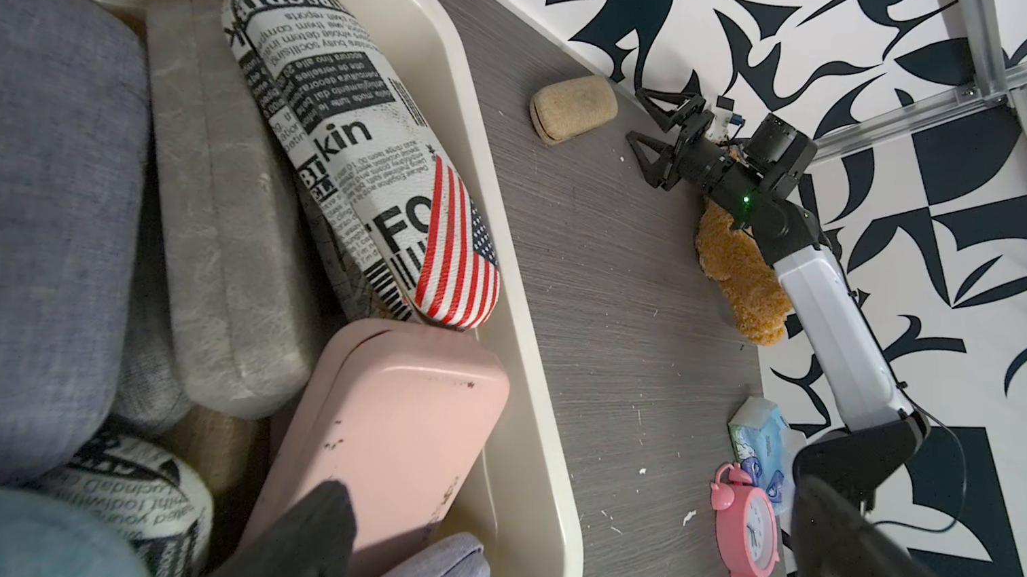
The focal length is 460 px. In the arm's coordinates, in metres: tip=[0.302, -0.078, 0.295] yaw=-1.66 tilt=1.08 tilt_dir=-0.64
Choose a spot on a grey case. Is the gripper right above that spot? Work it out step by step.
Grey case: at (229, 282)
Going straight down, the gripper lands at: (363, 484)
Offset right in the picture ~ -0.053 m
Offset up in the picture ~ 0.061 m
Picture right, in the arm's axes = (cos(yaw), sin(yaw)) = (cos(-1.66), sin(-1.66)) = (-0.089, -0.996)
Picture up, in the arm's axes = (-sin(yaw), cos(yaw)) = (0.996, -0.089)
Move = offset right * picture right + offset up * picture up = -0.053 * (-0.089, -0.996) + 0.061 * (0.996, -0.089) = (0.065, 0.047) m
New position = tip + move = (0.302, -0.078) + (0.065, 0.047) = (0.367, -0.031) m
Distance to move = sqrt(0.065**2 + 0.047**2) = 0.080 m
Lined up (within 0.02 m)? 0.080 >= 0.02, so no
